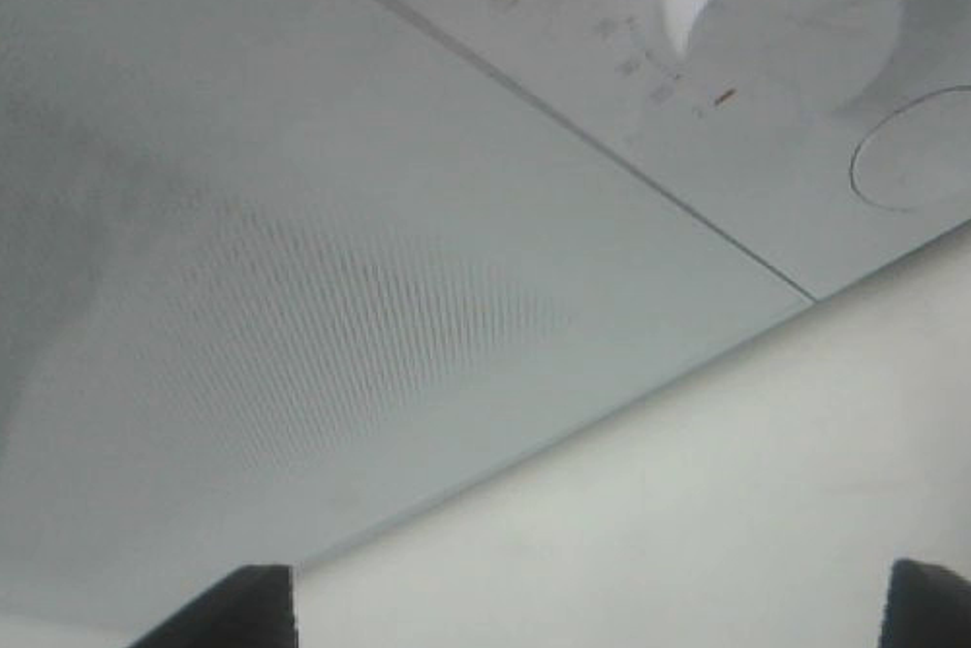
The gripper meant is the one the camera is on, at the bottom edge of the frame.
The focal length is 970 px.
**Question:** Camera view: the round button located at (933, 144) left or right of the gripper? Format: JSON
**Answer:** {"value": "right"}

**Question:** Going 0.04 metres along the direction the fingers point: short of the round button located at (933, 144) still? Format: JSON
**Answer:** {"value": true}

